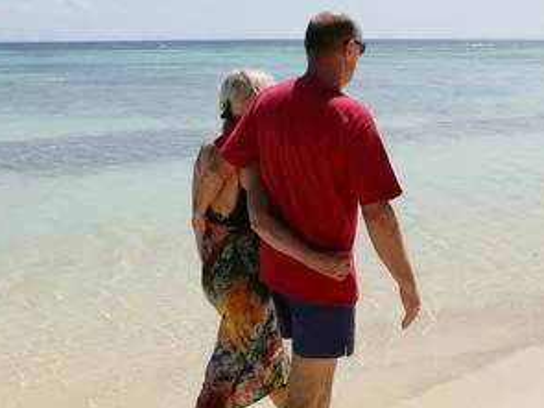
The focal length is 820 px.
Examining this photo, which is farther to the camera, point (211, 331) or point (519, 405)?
point (211, 331)

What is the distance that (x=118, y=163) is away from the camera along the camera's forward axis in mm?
11759

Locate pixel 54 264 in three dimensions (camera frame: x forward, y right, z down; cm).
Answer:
(671, -176, 49)

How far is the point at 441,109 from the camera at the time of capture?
62.7 feet

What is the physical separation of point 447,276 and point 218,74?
110 feet

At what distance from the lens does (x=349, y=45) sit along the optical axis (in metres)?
2.69

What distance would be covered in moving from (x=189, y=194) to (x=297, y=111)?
22.2 feet

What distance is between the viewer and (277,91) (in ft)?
8.91

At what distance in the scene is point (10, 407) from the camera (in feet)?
14.3

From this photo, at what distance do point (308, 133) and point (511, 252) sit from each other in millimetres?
4681

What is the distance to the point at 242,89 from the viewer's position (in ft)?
10.0

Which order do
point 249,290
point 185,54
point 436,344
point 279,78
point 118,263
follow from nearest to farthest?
point 249,290, point 436,344, point 118,263, point 279,78, point 185,54

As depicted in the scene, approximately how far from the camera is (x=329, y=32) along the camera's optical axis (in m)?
2.68

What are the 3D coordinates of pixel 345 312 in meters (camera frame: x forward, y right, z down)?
(2.82, 0.25, 0.37)

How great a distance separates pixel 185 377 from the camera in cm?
469

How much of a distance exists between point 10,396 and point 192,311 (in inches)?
58.6

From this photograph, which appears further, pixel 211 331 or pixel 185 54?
pixel 185 54

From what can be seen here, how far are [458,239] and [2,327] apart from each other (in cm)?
391

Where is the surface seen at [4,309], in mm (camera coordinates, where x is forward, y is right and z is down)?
(5749, -1852, 727)

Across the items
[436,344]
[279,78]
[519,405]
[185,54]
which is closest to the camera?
[519,405]

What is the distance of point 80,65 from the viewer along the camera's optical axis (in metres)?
51.6

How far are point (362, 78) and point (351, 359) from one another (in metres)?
29.2

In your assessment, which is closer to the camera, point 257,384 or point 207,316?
point 257,384
